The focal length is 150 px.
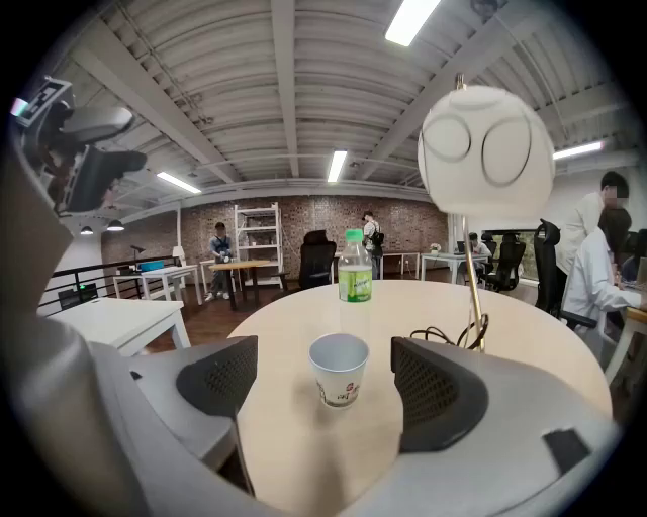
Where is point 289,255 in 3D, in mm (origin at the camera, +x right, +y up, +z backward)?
(-988, 196, -4242)

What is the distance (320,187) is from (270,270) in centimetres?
273.2

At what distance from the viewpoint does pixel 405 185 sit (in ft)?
13.129

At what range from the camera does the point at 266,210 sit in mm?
3347

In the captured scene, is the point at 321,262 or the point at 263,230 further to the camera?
the point at 263,230

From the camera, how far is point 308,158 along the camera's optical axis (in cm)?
301.5

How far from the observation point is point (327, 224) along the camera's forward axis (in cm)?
428.3

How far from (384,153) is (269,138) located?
2.206 m

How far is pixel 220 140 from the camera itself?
2.040 meters

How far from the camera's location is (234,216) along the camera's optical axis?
3.880m

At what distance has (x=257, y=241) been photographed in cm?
405.1

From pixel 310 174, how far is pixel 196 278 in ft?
12.036

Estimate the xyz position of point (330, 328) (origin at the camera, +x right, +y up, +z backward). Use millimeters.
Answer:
(14, -181, -402)

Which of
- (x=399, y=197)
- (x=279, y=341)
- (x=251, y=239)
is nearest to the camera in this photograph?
(x=279, y=341)

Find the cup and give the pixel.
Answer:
(339, 369)

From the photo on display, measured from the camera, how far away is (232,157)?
2.625m

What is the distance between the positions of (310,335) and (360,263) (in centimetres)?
24.5

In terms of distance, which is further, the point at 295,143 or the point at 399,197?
the point at 399,197
